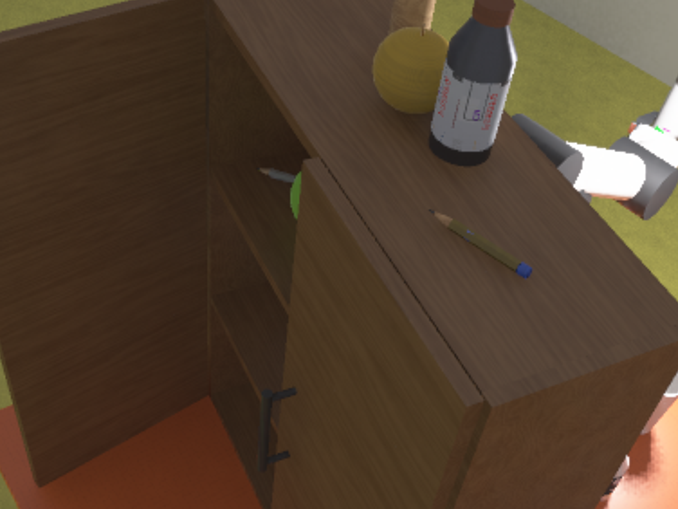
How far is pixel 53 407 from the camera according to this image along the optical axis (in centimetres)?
110.0

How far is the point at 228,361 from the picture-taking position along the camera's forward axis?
49.96 inches

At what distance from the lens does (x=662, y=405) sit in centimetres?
127.3

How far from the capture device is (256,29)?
0.839 metres

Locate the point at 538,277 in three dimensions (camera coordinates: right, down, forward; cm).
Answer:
(14.7, 1.7, 64.3)

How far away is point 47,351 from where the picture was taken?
1.036 metres

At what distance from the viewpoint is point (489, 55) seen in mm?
662

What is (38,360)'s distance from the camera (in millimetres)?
1035

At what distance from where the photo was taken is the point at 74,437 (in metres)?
1.165

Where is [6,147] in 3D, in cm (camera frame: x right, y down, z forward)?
(-29.5, -9.4, 84.1)

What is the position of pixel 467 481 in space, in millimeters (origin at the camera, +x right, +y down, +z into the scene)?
(91, 160, 613)

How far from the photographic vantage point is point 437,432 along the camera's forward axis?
598 mm
